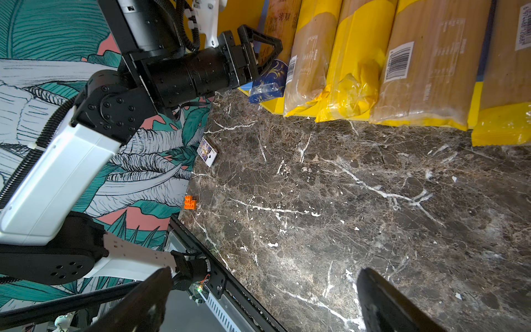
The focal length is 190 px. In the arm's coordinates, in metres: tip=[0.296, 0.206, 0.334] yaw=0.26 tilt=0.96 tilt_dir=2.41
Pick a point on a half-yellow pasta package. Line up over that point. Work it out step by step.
Half-yellow pasta package: pixel (349, 97)
Where the gripper would land: (373, 244)
Gap right in the picture ≈ 0.026 m (measured parallel to the ground, though from here the point appears left of the landing spot)
Gap up in the picture ≈ 0.168 m
Picture right, in the arm's axes = (cos(yaw), sin(yaw)) = (cos(0.26), sin(0.26)) = (0.966, 0.257)
Picture up, in the arm's axes = (-sin(yaw), cos(yaw)) = (-0.257, 0.966)
Move = gap right · picture right + gap up · picture up = 0.026 · (0.966, 0.257) + 0.168 · (-0.257, 0.966) = (-0.018, 0.169) m
New position = tip + move = (0.296, 0.206) + (-0.018, 0.169) = (0.278, 0.375) m
Distance to move = √((-0.018)² + 0.169²) = 0.170 m
Already lined up (within 0.02 m)? 0.170 ≥ 0.02, so no
